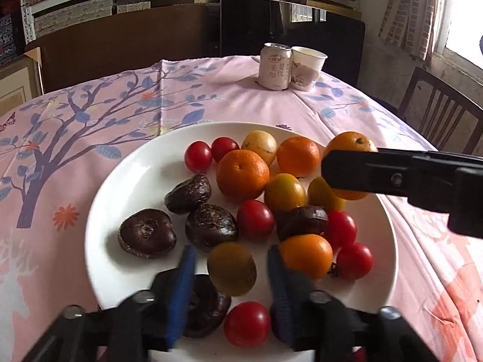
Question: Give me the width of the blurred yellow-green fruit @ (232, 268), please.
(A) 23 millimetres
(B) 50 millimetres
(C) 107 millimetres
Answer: A

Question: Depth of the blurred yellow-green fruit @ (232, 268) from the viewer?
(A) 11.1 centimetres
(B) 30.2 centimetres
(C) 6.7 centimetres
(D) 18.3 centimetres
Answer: A

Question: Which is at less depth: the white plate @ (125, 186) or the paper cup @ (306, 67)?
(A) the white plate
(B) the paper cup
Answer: A

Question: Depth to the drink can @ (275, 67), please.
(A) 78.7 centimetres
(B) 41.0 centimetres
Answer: B

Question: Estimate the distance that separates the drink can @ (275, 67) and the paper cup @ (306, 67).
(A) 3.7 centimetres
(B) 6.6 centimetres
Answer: B

